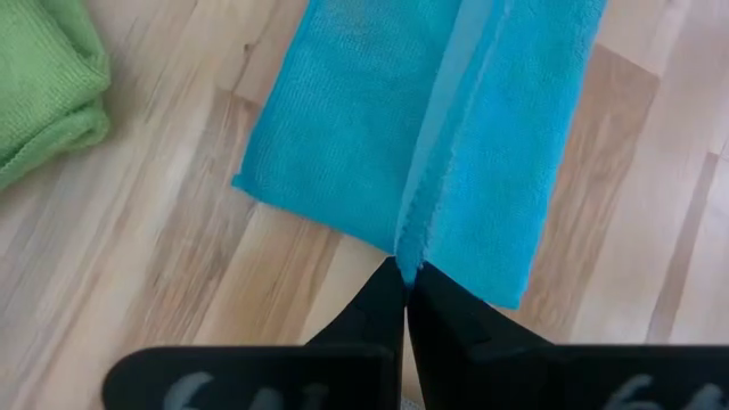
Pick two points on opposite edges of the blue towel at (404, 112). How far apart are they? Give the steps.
Real size ~ 14.8 cm
Edge pixels: (278, 78), (560, 156)
Apparent size = sqrt((560 - 278)**2 + (156 - 78)**2) = 293 px
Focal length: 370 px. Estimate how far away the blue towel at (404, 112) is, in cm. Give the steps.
Depth = focal length * real size / apparent size = 370 * 14.8 / 293 = 18.7 cm
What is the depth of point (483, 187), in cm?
18.5
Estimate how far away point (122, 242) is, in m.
0.167
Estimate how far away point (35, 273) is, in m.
0.161
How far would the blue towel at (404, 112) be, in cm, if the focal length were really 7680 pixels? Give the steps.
Depth = focal length * real size / apparent size = 7680 * 14.8 / 293 = 387.9 cm
